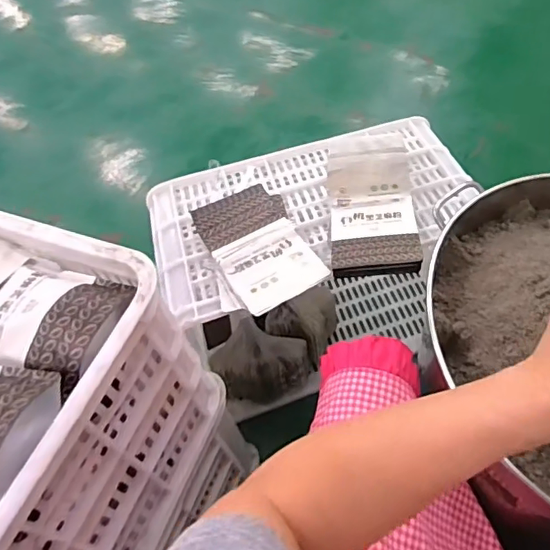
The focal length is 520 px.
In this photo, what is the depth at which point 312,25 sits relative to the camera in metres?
2.04

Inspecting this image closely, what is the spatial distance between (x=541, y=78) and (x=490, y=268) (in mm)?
1274

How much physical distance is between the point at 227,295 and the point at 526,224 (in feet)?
1.59

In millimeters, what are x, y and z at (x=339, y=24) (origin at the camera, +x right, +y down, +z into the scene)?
(264, -1039, 1973)

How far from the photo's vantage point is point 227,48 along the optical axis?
80.79 inches

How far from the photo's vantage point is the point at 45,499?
20.91 inches

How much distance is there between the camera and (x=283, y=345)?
1.09 meters

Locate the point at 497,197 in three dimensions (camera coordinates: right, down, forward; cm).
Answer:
(34.6, -12.1, 74.5)

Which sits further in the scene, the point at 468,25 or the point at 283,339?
the point at 468,25

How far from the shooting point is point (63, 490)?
1.797 ft

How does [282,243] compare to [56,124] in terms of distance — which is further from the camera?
[56,124]

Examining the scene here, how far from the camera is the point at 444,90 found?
1.72m

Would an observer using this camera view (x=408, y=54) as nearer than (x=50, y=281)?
No

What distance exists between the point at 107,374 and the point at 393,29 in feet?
6.07

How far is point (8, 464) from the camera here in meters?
0.48

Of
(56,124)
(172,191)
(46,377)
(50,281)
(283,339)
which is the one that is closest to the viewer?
(46,377)

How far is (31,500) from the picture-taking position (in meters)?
0.48

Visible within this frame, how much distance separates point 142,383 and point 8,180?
1.41m

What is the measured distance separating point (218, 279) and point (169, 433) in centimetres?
23.7

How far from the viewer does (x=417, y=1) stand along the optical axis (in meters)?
1.93

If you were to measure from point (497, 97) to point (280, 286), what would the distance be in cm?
132.1

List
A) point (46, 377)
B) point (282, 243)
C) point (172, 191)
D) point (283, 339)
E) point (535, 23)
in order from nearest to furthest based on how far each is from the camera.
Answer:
1. point (46, 377)
2. point (282, 243)
3. point (172, 191)
4. point (283, 339)
5. point (535, 23)

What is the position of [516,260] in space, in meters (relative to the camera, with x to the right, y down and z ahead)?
(0.342, -0.022, 0.687)
